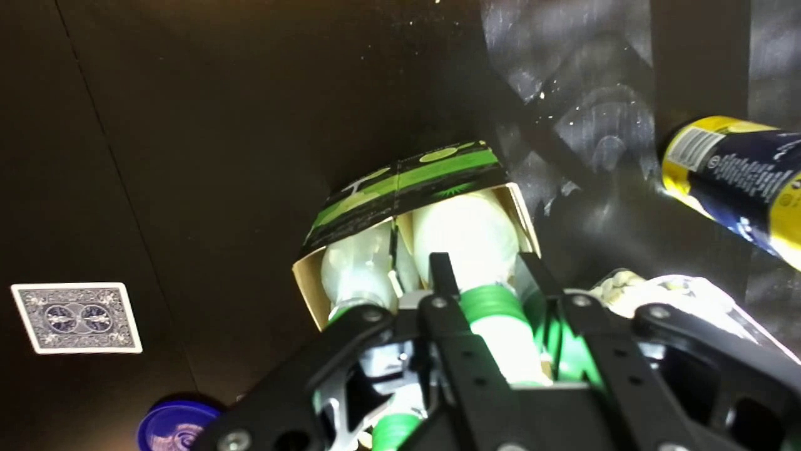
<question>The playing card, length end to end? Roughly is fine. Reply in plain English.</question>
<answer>The longest side of the playing card is approximately 4 inches.</answer>
